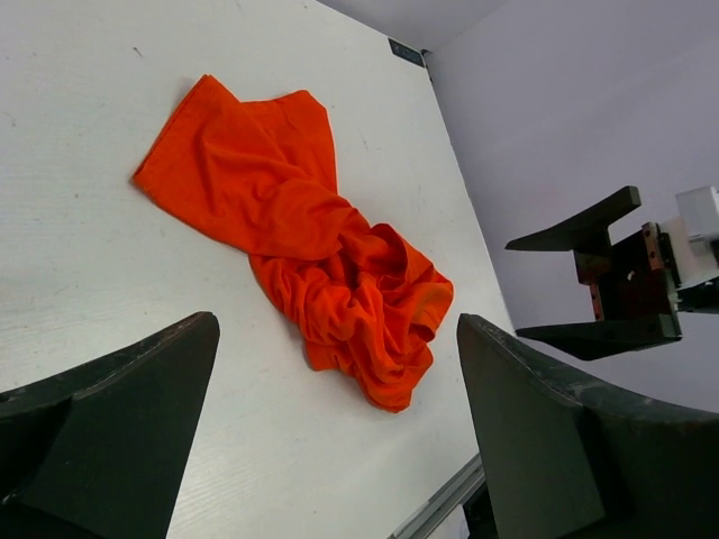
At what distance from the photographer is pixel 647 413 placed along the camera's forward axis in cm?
6.5

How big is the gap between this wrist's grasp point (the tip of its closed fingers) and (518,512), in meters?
0.08

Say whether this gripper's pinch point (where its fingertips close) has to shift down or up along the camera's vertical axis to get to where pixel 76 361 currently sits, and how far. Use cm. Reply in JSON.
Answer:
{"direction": "down", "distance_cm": 4.5}

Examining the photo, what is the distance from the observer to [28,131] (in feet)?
1.07

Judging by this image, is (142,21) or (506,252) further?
(506,252)

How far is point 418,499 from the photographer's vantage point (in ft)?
1.69

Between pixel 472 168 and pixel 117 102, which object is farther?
pixel 472 168

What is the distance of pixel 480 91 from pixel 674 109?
33.0cm

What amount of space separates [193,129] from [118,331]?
0.20 metres

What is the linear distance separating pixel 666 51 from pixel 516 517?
0.84 meters

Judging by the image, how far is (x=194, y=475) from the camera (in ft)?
1.13

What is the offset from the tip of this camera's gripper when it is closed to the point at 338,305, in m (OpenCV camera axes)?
(-0.007, 0.015, 0.281)

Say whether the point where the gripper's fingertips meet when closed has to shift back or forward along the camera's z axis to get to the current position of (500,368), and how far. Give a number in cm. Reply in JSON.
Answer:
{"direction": "back", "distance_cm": 4.2}

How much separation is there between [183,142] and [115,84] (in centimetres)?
7.2

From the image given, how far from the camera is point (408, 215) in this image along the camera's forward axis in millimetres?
666

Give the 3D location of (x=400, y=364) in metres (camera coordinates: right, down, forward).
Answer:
(0.055, 0.101, 0.490)

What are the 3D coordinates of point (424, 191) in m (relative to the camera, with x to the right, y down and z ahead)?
(0.119, -0.134, 0.719)

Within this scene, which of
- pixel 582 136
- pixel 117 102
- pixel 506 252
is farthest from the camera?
pixel 506 252

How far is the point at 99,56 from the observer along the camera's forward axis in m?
0.38

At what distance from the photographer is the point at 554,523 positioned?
0.08 meters

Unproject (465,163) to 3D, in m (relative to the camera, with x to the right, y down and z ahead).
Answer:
(0.236, -0.227, 0.906)

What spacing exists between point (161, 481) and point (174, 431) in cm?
1.2

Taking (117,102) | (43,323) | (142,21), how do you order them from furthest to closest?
(142,21) > (117,102) > (43,323)

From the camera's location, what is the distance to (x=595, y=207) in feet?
1.34

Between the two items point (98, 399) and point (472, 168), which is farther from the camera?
point (472, 168)

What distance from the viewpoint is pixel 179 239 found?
390mm

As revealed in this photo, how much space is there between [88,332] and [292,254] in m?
0.19
